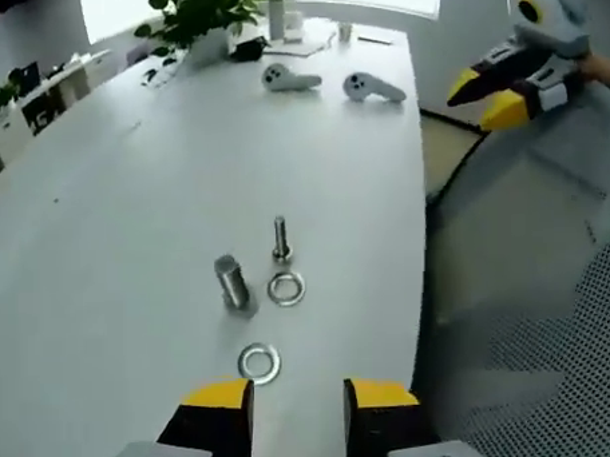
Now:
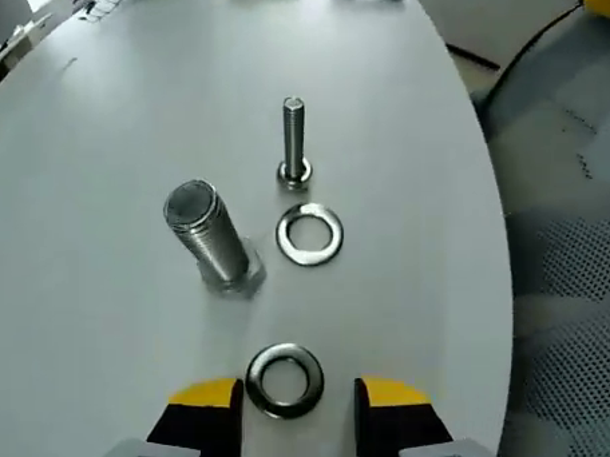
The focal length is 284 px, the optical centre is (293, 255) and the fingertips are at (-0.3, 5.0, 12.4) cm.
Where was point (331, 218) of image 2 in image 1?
[301, 281]
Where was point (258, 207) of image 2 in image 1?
[258, 266]
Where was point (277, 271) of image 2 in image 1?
[265, 306]
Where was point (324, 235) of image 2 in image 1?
[295, 290]
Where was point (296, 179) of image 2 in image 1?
[283, 257]
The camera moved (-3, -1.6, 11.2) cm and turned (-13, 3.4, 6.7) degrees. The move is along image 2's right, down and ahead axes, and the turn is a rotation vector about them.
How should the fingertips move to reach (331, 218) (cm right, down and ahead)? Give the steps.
Same point in image 1: (301, 281)
Lens distortion: small
Corrected for the turn = (301, 281) rotated by (13, -3.4, -6.7) degrees = (283, 216)
Disparity in x = 283 - 331 = -48 px
Pixels from centre = 283 - 293 = -10 px
Depth = (focal length * move right - pixels from centre * move ahead) / disparity = (284 * (-3) - (-10) * 11.2) / (-48) = (-852 - (-112)) / (-48) = -740 / (-48) = 15.4 cm
Right of the camera = (x - centre x) * depth / focal length = (331 - 293) * 15.4 / 284 = 2.1 cm
Down from the camera = (y - centre y) * depth / focal length = (218 - 255) * 15.4 / 284 = -2.0 cm
From the fingertips = (right, down, depth) - fingertips = (2.1, -2.0, 15.4) - (-0.3, 5.0, 12.4) = (2.4, -7.0, 3.0) cm
Between the fingers? no
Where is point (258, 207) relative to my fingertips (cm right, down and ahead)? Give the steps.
Same point in image 1: (258, 266)
Lens distortion: too large to triangulate
Depth by eye: about 16.2 cm
Right of the camera = (x - centre x) * depth / focal length = (258 - 293) * 16.2 / 284 = -2.0 cm
Down from the camera = (y - centre y) * depth / focal length = (207 - 255) * 16.2 / 284 = -2.7 cm
From the fingertips = (right, down, depth) - fingertips = (-2.0, -2.7, 16.2) - (-0.3, 5.0, 12.4) = (-1.7, -7.7, 3.8) cm
Between the fingers? no
